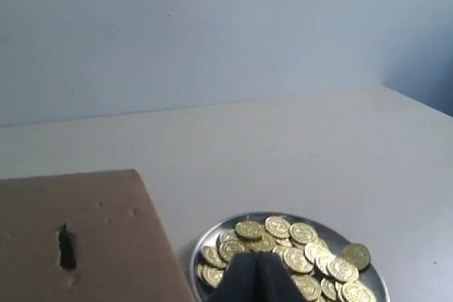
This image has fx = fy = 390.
Check whether the width of the coin at (x=276, y=225) is under 0.052 m.
a) Yes b) No
=> a
Report the depth value at the plate at (x=368, y=275).
a) 1.438 m b) 0.790 m c) 0.435 m
=> c
